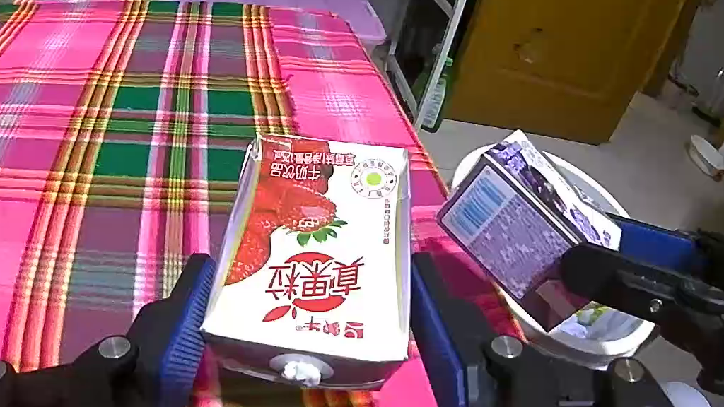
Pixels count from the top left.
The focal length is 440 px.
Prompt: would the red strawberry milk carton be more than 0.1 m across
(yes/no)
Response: No

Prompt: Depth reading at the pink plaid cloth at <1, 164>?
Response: Around 0.240 m

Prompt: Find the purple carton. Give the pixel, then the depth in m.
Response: <517, 223>, 0.145 m

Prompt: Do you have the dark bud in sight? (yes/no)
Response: No

